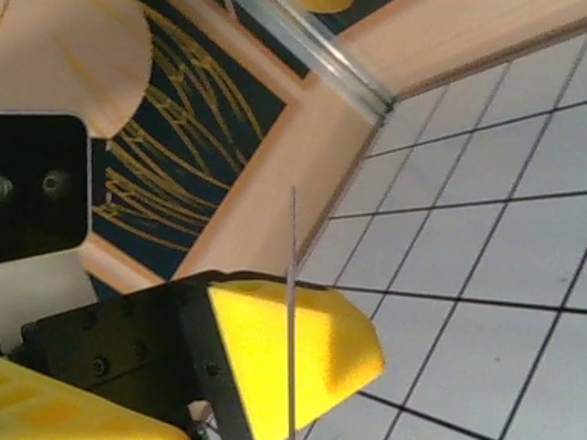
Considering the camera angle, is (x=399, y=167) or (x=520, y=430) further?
(x=399, y=167)

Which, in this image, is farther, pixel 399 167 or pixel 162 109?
pixel 162 109

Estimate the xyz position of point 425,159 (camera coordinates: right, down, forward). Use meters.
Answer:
(0.148, -0.067, 0.689)

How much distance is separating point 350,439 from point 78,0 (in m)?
0.61

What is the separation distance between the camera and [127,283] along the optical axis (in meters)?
0.76

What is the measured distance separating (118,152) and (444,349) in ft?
1.60

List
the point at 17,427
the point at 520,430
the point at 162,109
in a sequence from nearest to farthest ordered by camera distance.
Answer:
1. the point at 17,427
2. the point at 520,430
3. the point at 162,109

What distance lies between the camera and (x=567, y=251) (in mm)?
434

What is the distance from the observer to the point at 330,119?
909 millimetres

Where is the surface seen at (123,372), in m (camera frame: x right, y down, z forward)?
(-0.054, 0.048, 0.186)

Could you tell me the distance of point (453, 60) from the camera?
2.553 feet

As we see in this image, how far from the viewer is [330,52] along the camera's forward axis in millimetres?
882

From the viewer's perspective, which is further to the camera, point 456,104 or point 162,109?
point 162,109

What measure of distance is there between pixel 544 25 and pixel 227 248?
463mm

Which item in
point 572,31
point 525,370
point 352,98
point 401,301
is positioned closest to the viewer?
point 525,370

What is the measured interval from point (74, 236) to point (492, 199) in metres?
0.43

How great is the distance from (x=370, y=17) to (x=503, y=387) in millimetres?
546

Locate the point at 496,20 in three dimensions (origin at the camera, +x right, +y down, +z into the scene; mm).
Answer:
(225, -220, 689)

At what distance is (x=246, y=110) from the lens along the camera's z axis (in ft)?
2.78

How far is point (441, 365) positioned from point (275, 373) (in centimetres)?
30.6

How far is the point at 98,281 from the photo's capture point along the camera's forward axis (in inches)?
29.29

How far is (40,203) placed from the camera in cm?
17.5

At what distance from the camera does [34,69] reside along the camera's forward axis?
727mm
